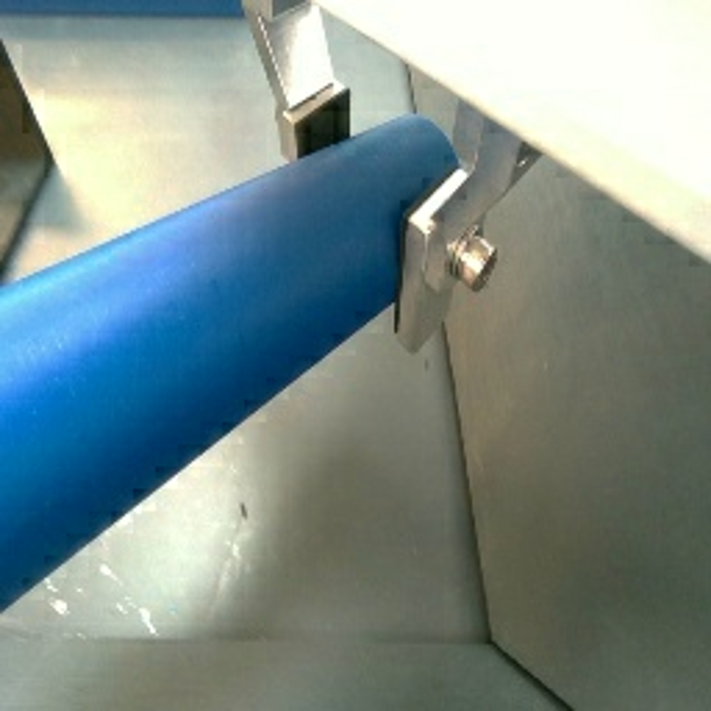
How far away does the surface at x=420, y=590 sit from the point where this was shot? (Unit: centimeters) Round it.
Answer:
~18 cm
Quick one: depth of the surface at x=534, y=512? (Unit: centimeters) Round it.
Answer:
~16 cm
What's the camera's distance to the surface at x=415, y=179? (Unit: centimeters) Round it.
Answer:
~12 cm
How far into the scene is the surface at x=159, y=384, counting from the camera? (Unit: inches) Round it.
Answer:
~3 in
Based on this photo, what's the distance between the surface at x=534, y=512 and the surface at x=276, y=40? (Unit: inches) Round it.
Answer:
~6 in
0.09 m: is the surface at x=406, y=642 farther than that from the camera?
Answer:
yes
